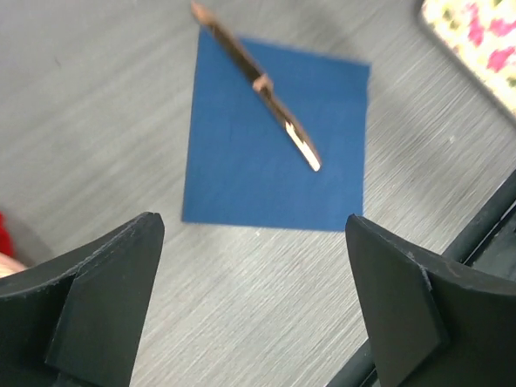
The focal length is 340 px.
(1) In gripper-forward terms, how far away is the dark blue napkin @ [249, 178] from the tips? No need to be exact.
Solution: 6 inches
